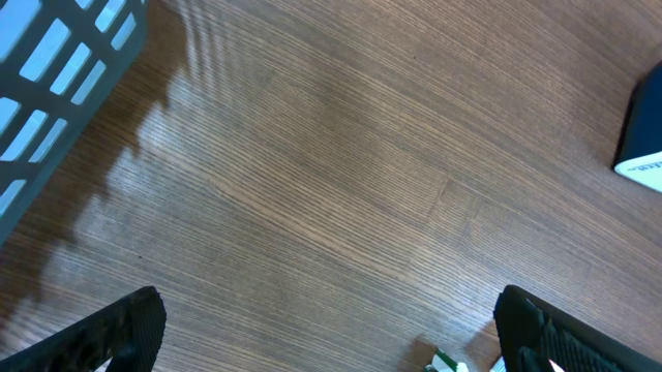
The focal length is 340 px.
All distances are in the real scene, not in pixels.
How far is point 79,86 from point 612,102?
436mm

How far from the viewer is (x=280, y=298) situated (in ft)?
0.805

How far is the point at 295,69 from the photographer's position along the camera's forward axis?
255 millimetres

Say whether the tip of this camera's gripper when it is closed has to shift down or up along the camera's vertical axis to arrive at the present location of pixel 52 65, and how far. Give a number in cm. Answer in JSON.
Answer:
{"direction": "up", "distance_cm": 8.8}

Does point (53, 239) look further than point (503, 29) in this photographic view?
No

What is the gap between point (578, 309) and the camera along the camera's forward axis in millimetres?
304

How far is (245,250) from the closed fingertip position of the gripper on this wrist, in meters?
0.159

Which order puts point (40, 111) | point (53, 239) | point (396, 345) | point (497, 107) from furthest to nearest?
1. point (497, 107)
2. point (396, 345)
3. point (53, 239)
4. point (40, 111)

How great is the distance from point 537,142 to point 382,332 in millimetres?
216

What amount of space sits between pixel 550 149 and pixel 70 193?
0.384 m

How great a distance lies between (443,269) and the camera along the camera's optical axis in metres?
0.275

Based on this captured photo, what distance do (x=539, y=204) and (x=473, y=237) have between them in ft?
0.243

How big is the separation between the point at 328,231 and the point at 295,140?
0.242 feet

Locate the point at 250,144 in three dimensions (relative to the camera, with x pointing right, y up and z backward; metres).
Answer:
(-0.060, 0.031, -0.246)

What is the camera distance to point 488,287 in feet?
0.931

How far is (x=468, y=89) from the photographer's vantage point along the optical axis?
0.288 meters

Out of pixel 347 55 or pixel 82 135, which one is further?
pixel 347 55

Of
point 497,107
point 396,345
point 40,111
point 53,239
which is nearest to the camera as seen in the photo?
point 40,111

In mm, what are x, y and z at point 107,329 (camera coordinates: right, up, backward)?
(-49, -31, -72)

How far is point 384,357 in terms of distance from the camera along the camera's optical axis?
0.261 m

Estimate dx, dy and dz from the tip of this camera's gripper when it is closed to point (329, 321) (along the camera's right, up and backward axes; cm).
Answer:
(-0.2, -6.8, -15.7)

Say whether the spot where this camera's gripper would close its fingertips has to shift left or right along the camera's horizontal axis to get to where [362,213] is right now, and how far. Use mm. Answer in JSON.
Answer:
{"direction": "right", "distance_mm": 24}

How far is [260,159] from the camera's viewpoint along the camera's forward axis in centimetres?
24.7

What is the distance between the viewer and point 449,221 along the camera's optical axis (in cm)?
27.8

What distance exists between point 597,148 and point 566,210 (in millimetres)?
71

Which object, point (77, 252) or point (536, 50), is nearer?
point (77, 252)

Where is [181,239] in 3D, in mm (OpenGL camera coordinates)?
(-105, -36, -232)
